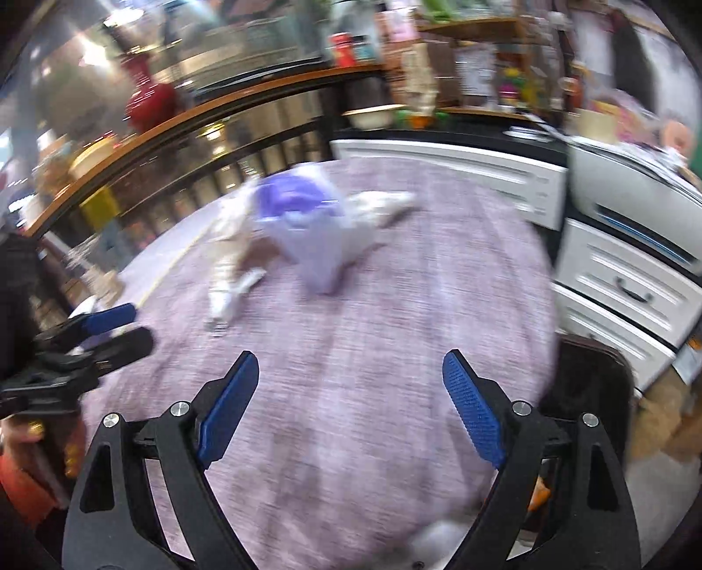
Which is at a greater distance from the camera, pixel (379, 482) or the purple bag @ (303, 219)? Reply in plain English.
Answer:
Of pixel (379, 482) and the purple bag @ (303, 219), the more remote from the camera is the purple bag @ (303, 219).
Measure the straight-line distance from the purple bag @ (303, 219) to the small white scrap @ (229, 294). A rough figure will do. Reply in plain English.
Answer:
The direct distance between the purple bag @ (303, 219) and the small white scrap @ (229, 294) works out to 11 cm.
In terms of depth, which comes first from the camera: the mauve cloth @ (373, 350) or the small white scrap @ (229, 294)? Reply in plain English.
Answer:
Of the mauve cloth @ (373, 350) and the small white scrap @ (229, 294), the camera is closer to the mauve cloth.
